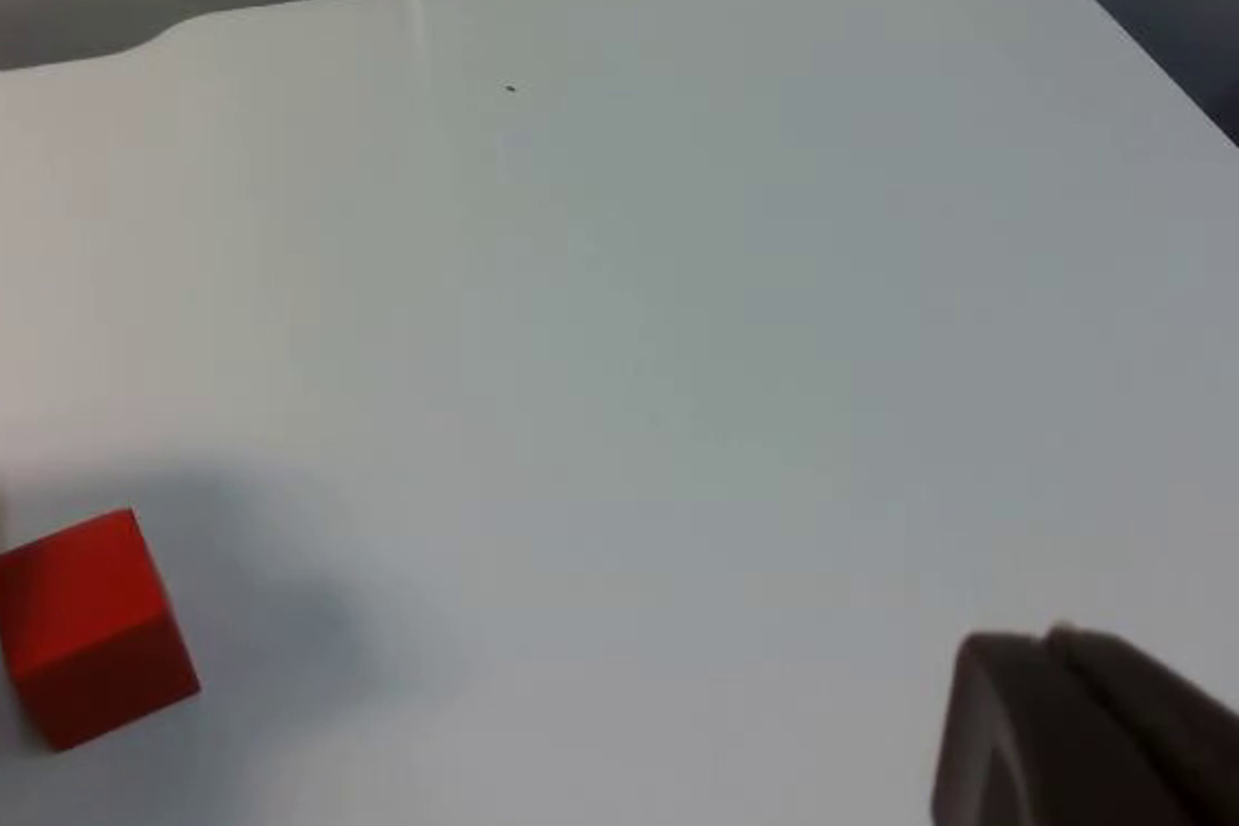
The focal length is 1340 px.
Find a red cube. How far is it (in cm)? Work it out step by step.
Pixel: (87, 632)
Endpoints: (50, 537), (122, 722)
Apparent span = √((122 - 50)² + (722 - 537)²) = 199 px
Physical span ≈ 6.5 cm
Depth = focal length · physical span / apparent span = 1340 · 6.5 / 199 = 43.8 cm
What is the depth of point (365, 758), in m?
0.437
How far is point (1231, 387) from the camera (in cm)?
53.5
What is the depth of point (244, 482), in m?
0.523
